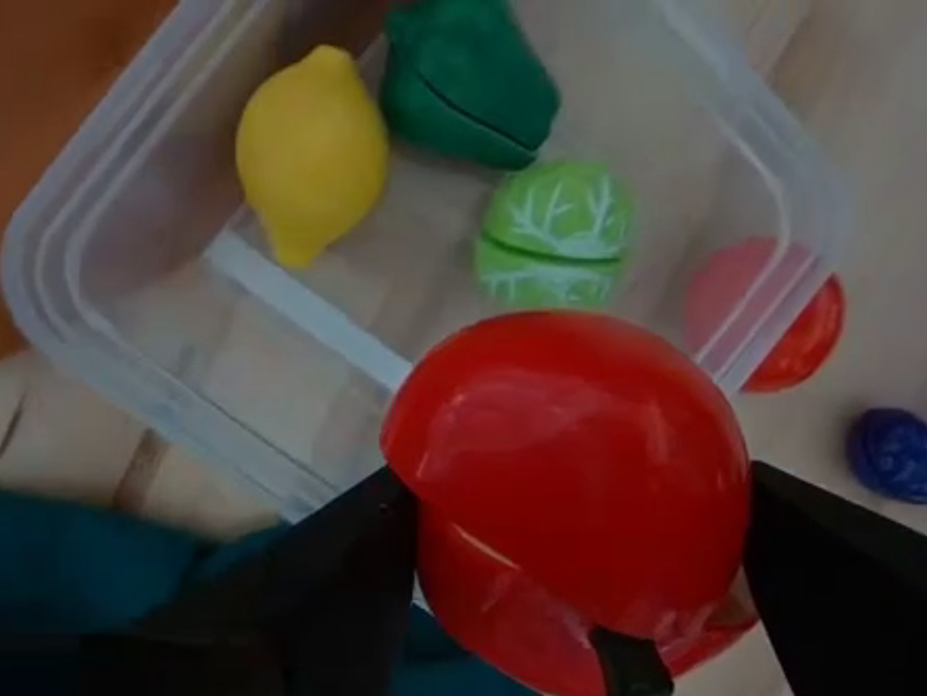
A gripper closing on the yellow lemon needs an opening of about 0.044 m.
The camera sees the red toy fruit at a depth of 0.083 m.
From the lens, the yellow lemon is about 0.185 m away.
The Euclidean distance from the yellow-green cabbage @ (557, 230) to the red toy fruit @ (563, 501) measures 0.130 m.
